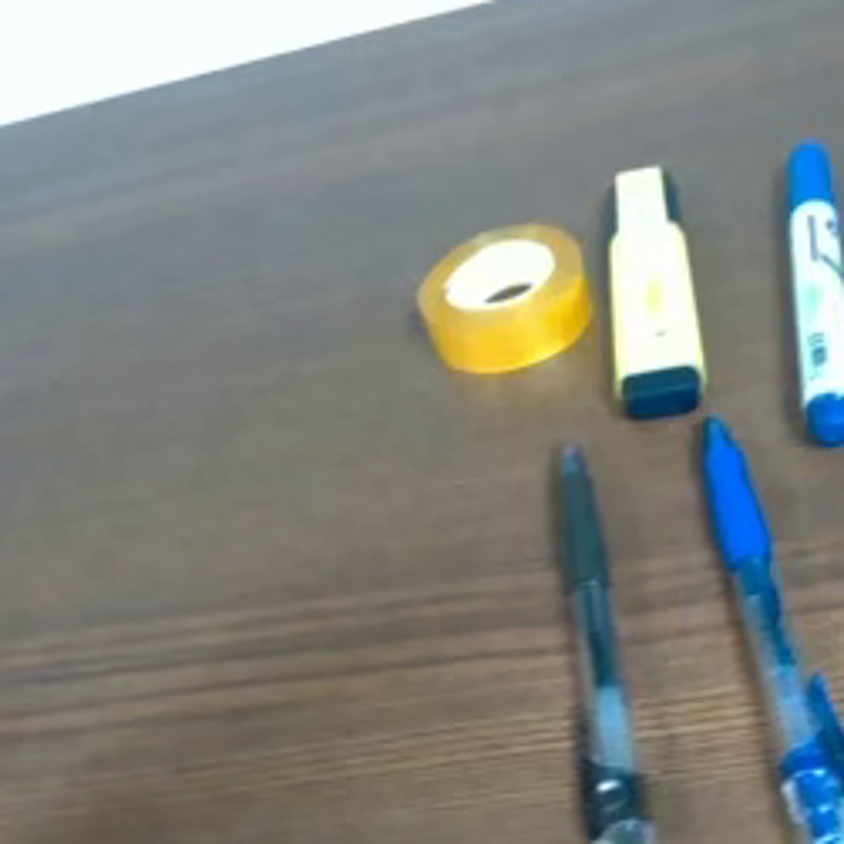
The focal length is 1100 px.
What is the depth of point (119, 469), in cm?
36.7
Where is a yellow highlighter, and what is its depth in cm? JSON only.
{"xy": [647, 253], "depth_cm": 35.6}
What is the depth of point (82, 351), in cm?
42.1
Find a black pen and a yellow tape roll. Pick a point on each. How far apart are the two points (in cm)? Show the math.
Black pen: at (617, 818), depth ≈ 23.3 cm
Yellow tape roll: at (506, 290), depth ≈ 35.9 cm
Gap across the image ≈ 14.5 cm
Depth gap = 35.9 − 23.3 = 12.6 cm
Distance = √(gap across the image² + depth gap²) = √(14.5² + 12.6²) = 19.2 cm
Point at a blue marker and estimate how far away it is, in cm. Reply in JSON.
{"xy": [835, 401], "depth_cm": 29.4}
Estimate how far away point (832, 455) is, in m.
0.300
